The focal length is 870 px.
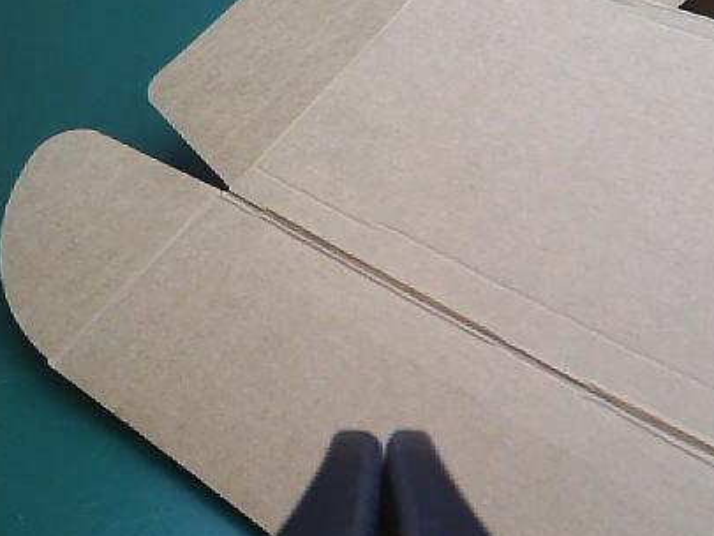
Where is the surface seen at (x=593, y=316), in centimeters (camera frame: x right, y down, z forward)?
(8.3, 1.7, 30.6)

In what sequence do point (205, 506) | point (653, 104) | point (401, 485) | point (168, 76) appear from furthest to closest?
1. point (168, 76)
2. point (653, 104)
3. point (205, 506)
4. point (401, 485)

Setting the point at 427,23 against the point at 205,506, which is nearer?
the point at 205,506

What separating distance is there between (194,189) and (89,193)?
0.048 meters

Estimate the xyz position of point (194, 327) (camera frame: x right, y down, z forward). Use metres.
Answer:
(-0.061, 0.022, 0.329)

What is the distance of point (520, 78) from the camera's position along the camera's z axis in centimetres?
37.4

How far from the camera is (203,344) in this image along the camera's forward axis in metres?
0.324

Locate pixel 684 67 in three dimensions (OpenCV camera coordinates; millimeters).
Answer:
(136, -83, 362)

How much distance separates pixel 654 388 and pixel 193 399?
15.9 cm

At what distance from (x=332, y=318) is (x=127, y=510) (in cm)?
9.6

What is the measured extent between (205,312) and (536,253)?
127mm

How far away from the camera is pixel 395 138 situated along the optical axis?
1.204 feet

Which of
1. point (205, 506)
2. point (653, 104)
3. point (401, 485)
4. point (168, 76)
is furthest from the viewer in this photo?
point (168, 76)

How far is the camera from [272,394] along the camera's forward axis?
0.308m

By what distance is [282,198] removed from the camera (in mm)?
358

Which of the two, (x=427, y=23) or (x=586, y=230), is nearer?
(x=586, y=230)

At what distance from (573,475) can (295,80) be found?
21.8 centimetres

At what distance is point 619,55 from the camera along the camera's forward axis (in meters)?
0.371

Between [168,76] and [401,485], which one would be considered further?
[168,76]

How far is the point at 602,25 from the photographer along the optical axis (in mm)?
382

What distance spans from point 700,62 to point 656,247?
0.312ft

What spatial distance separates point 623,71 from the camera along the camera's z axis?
0.366 meters

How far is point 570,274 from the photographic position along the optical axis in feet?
1.041
